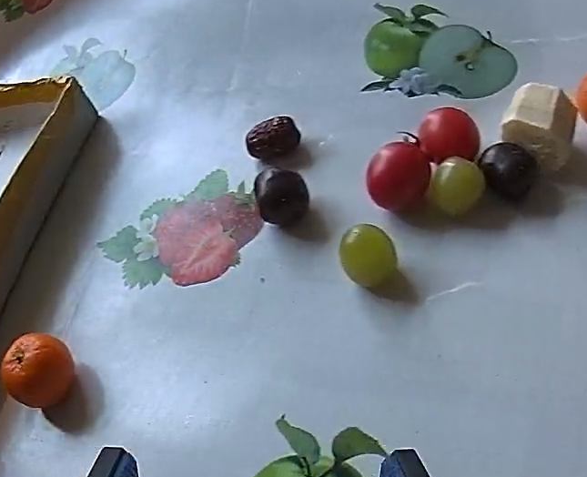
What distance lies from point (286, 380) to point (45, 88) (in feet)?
0.929

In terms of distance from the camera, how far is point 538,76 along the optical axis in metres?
0.289

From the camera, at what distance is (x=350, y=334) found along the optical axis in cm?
22.6

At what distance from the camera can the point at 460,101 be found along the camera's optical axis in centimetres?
29.3

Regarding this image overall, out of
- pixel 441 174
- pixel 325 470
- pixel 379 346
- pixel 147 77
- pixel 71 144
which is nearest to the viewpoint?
pixel 325 470

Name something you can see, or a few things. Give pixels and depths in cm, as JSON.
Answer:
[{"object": "red date", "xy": [273, 138], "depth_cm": 29.4}]

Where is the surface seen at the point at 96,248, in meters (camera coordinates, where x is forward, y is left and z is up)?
(0.299, 0.109, -0.004)

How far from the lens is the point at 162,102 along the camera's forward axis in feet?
1.175

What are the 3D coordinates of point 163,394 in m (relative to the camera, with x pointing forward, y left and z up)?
(0.230, 0.056, -0.067)

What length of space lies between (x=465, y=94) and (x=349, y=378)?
0.572 feet

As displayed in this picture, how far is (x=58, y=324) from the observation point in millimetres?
273

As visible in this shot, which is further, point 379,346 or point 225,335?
point 225,335

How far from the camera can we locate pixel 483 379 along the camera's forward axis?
197 mm

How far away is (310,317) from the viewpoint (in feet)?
0.776

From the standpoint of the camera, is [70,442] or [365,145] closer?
[70,442]

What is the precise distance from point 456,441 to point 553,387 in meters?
0.042

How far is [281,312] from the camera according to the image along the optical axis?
242 mm

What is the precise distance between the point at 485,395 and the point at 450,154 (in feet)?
0.372
